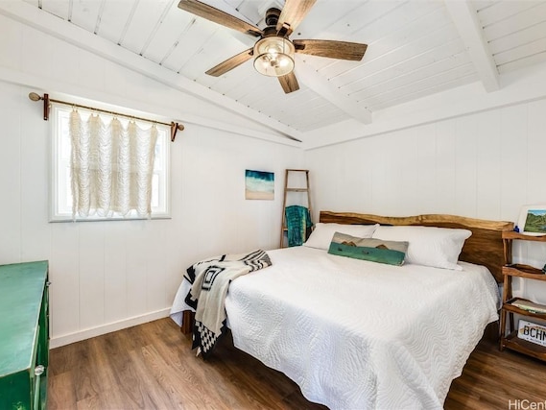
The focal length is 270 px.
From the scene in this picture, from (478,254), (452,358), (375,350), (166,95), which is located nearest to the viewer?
(375,350)

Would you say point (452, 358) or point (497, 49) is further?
point (497, 49)

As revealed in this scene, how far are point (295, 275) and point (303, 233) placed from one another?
1832 millimetres

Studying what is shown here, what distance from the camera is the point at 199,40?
2.34 m

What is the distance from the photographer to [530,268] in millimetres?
2138

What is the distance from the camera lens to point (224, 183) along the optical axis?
3.33 meters

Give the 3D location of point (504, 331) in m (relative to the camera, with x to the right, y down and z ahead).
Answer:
(1.85, 1.01, 2.12)

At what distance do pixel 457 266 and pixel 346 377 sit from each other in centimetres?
157

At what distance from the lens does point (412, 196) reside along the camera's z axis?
2.98 meters

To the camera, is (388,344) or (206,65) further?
(206,65)

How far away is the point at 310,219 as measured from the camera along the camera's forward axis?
13.0ft

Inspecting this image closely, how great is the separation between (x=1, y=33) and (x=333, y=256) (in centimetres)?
326

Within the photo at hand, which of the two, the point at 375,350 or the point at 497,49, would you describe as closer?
the point at 375,350

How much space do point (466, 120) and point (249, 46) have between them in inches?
85.3

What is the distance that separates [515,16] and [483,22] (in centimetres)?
18

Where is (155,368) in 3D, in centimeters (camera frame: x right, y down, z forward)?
(-84, 118, 198)

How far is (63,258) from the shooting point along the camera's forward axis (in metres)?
2.33

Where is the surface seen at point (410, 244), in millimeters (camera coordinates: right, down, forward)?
(1260, 360, 2450)

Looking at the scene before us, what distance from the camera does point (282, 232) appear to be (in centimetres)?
385

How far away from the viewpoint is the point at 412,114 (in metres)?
2.91

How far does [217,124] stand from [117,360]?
8.06ft

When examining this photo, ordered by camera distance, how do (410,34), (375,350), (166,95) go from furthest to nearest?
(166,95)
(410,34)
(375,350)

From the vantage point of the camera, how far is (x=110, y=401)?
1.66 meters
